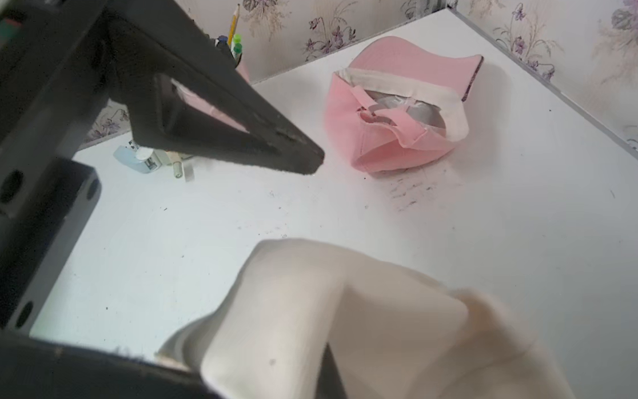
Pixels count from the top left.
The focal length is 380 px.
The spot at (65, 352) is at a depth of 8 centimetres.
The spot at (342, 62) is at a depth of 62 centimetres.
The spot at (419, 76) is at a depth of 55 centimetres.
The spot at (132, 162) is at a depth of 52 centimetres.
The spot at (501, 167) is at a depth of 48 centimetres.
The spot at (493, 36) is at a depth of 63 centimetres.
